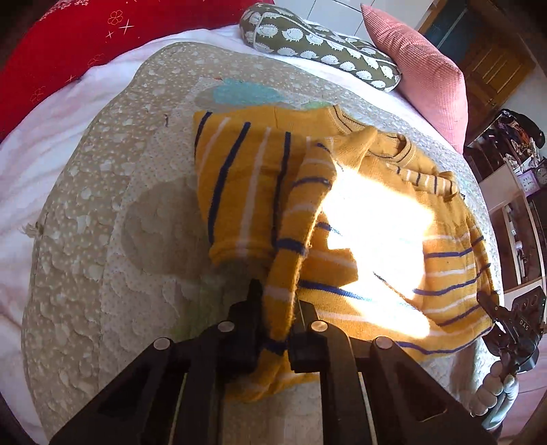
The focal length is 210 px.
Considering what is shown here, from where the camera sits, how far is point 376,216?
18.1cm

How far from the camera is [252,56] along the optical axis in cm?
26.4

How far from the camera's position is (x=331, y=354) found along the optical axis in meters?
0.061

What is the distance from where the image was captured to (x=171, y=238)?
14.8 cm

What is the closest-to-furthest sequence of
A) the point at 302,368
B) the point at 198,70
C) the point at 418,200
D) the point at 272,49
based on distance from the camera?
the point at 302,368 < the point at 418,200 < the point at 198,70 < the point at 272,49

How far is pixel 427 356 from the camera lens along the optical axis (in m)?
0.143

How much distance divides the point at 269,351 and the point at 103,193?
18.0cm

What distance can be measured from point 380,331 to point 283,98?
0.297m

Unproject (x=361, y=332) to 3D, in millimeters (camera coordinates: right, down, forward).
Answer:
(65, 75, 132)

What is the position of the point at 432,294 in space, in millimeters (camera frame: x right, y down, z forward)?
(167, 67, 165)

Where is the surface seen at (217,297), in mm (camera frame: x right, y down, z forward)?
(-40, 48, 143)

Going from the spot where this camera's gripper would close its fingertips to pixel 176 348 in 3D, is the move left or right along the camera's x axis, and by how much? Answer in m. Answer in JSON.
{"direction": "left", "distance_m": 0.037}

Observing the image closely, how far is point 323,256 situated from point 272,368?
0.074m

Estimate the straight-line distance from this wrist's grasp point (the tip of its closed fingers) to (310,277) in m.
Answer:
0.025

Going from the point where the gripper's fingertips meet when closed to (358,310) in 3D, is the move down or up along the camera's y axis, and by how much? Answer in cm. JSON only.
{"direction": "down", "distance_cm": 2.4}

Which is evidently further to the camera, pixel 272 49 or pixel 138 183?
pixel 272 49

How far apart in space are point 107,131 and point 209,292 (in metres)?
0.202

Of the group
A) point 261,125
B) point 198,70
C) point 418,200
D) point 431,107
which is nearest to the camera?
point 261,125

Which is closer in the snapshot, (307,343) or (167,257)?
(307,343)

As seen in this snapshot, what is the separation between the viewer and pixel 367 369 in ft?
0.204

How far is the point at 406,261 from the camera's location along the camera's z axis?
0.582 ft

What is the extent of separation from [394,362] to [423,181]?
265 mm

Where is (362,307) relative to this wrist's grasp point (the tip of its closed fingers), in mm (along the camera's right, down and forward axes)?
(67, 23, 9)

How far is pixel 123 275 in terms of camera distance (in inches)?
4.96

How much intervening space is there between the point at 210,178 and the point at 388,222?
16.6cm

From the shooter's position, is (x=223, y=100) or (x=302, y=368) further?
(x=223, y=100)

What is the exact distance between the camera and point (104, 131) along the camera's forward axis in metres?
0.154
